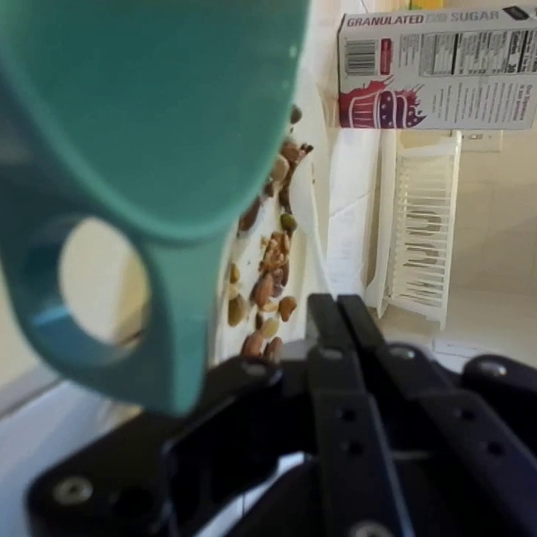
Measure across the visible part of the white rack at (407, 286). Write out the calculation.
Physical size ~ 30.9 cm
Edges: (406, 309), (419, 147)
Apparent size = sqrt((419 - 406)**2 + (309 - 147)**2) = 163 px
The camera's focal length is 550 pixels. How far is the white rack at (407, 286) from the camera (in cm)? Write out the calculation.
Depth = focal length * physical size / apparent size = 550 * 30.9 / 163 = 104.3 cm
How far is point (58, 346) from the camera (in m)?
0.079
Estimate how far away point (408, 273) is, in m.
1.123
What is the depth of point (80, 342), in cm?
8.2
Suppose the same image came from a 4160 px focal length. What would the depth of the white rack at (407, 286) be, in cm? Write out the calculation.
Depth = focal length * physical size / apparent size = 4160 * 30.9 / 163 = 788.6 cm
